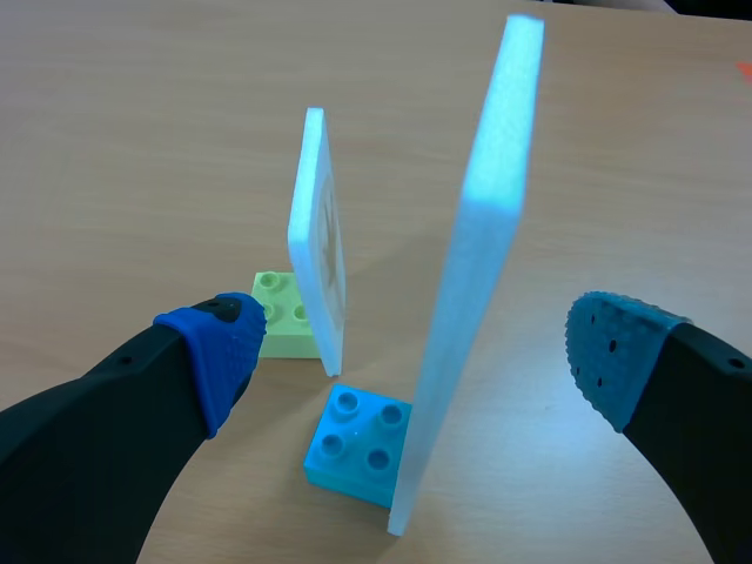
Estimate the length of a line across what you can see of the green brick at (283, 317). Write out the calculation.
Real size ≈ 3.5 cm
Opposite edges: (278, 273), (289, 357)
Apparent size = √((289 - 278)² + (357 - 273)²) = 85 px
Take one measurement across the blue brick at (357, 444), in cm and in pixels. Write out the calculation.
Real size ≈ 3.6 cm
Opposite edges: (344, 494), (373, 392)
Apparent size = √((373 - 344)² + (494 - 392)²) = 106 px
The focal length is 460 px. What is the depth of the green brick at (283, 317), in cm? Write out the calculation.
Depth = focal length · real size / apparent size = 460 · 3.5 / 85 = 18.9 cm
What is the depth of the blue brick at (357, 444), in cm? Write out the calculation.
Depth = focal length · real size / apparent size = 460 · 3.6 / 106 = 15.6 cm
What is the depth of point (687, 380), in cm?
8.3
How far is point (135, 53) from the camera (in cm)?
34.4
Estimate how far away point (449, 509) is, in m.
0.16
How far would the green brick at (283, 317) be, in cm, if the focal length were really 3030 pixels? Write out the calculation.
Depth = focal length · real size / apparent size = 3030 · 3.5 / 85 = 124.8 cm
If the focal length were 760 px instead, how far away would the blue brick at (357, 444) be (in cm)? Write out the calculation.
Depth = focal length · real size / apparent size = 760 · 3.6 / 106 = 25.8 cm
